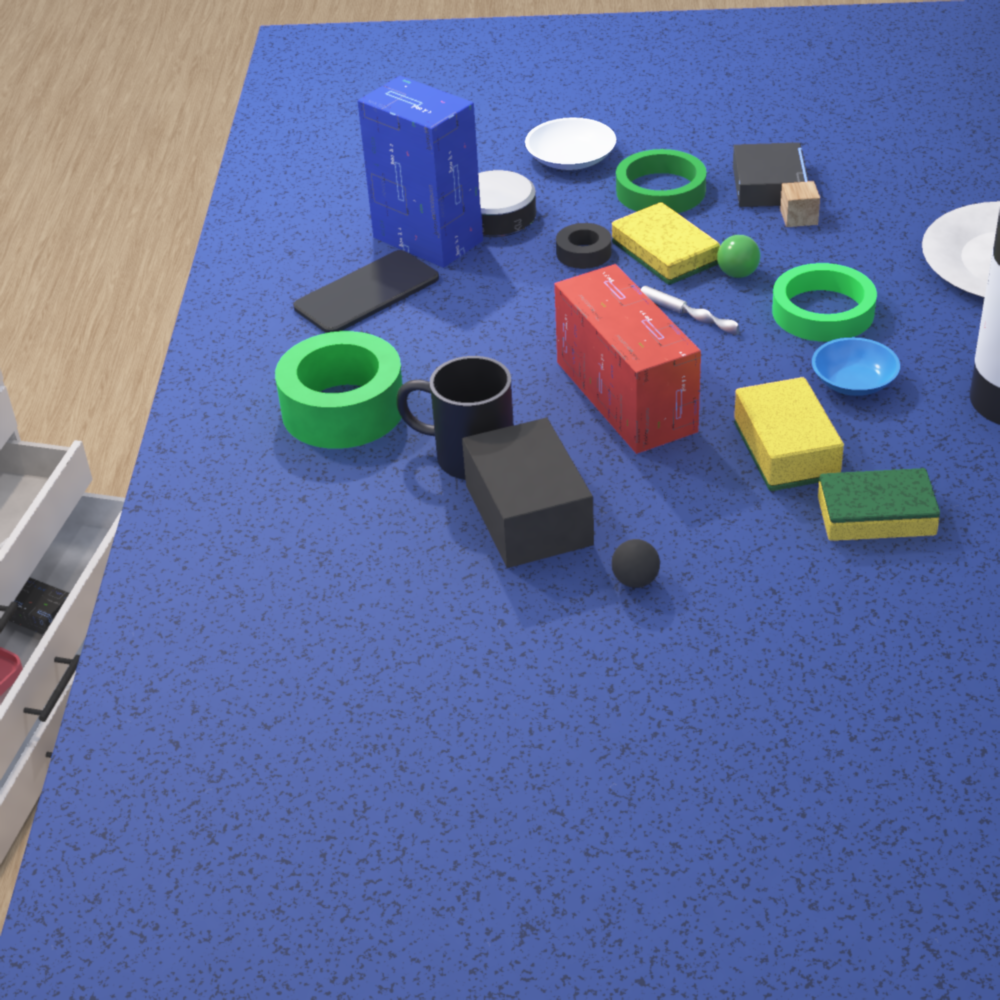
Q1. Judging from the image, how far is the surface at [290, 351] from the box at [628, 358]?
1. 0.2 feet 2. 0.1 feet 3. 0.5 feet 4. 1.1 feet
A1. 4

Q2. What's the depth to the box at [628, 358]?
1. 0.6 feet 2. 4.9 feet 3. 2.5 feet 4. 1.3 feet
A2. 2

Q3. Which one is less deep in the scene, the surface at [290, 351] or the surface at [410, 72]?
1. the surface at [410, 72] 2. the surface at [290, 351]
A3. 2

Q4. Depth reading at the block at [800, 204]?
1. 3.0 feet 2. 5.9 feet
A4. 2

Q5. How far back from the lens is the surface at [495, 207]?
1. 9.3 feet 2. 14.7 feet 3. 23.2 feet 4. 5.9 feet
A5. 4

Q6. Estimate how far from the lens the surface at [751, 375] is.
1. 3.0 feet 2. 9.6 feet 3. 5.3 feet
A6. 3

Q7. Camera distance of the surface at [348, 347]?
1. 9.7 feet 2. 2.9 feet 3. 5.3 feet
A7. 3

